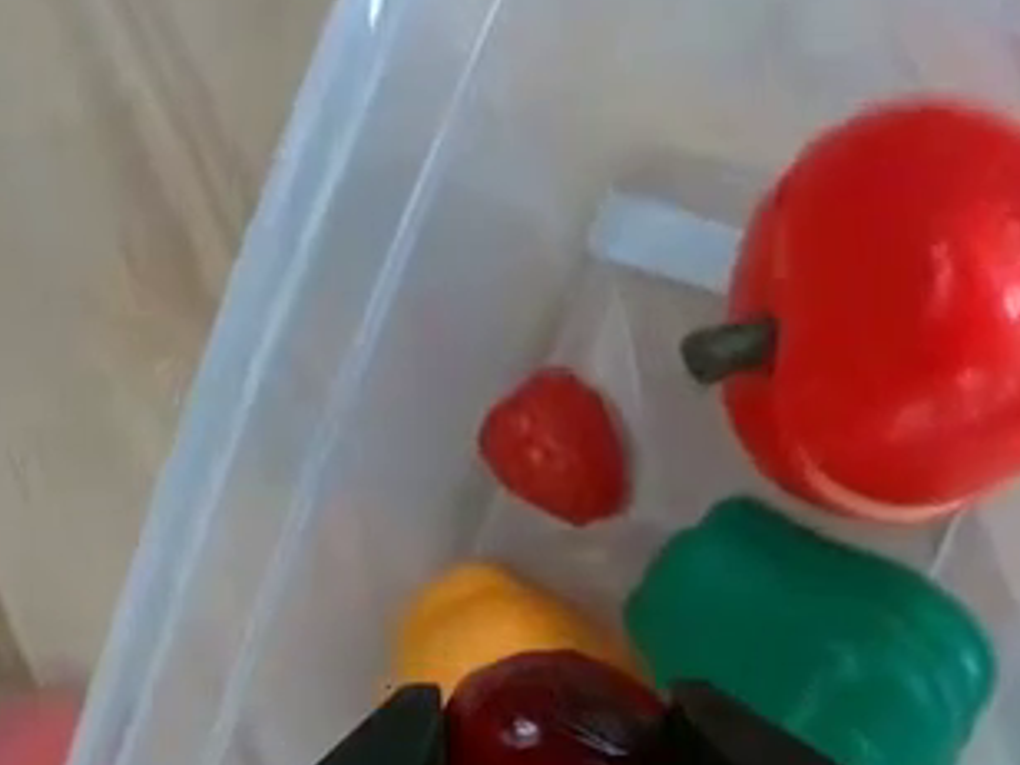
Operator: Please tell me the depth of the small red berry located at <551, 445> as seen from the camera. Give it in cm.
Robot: Estimated at 18.2 cm.
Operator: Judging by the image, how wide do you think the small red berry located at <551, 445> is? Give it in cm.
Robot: Roughly 2.9 cm.
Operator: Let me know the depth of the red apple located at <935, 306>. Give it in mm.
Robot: About 135 mm.
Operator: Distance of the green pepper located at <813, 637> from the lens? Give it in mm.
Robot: About 154 mm from the camera.
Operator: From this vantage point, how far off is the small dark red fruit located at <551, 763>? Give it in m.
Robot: 0.097 m from the camera.
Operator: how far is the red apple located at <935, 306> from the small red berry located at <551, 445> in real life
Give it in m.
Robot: That's roughly 0.066 m.
